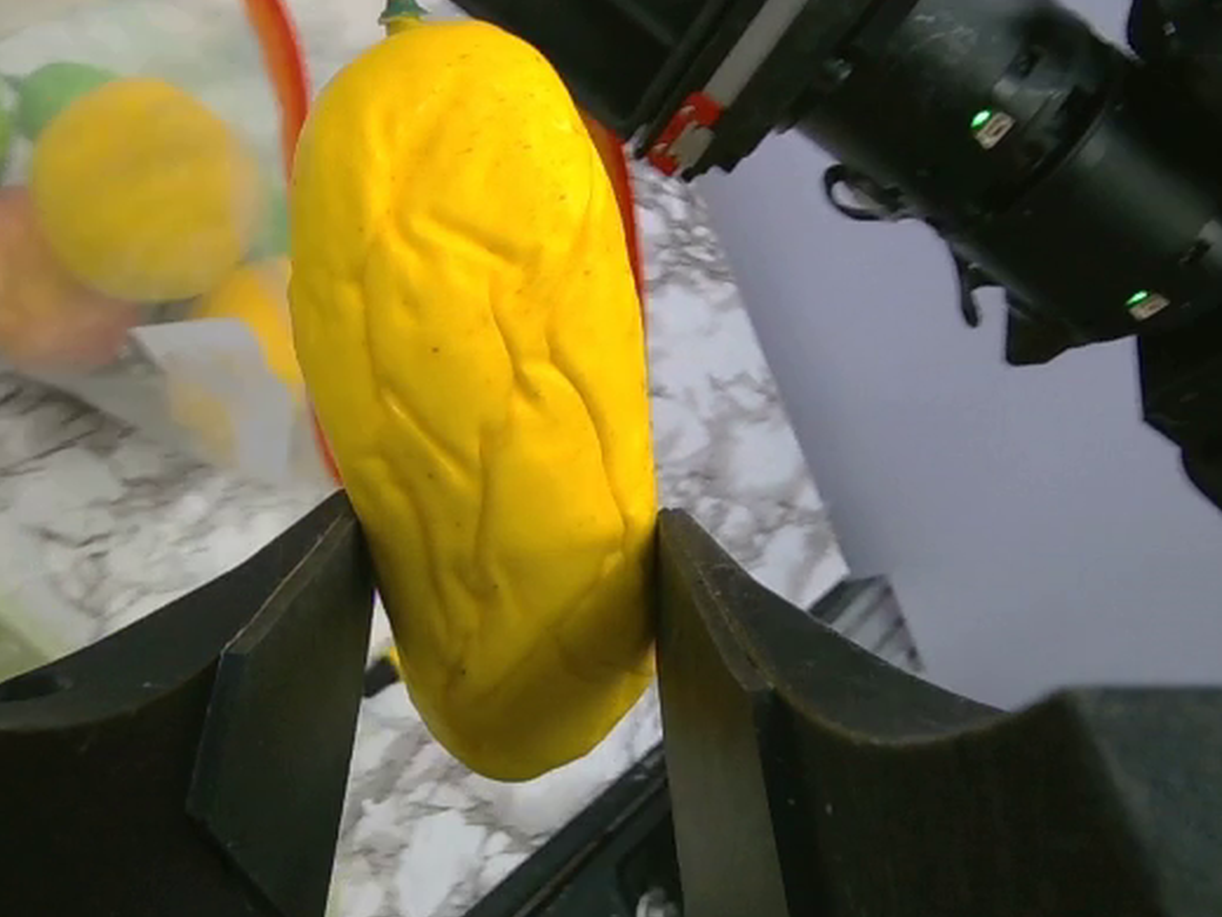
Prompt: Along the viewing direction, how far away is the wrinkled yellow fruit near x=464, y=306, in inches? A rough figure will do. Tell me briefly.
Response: The wrinkled yellow fruit near x=464, y=306 appears at a camera distance of 4 in.

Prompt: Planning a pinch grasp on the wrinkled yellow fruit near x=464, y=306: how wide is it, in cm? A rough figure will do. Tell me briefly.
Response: The breadth of the wrinkled yellow fruit near x=464, y=306 is about 4 cm.

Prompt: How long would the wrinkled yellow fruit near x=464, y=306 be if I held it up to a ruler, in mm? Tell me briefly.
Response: The maximum extent of the wrinkled yellow fruit near x=464, y=306 is roughly 105 mm.

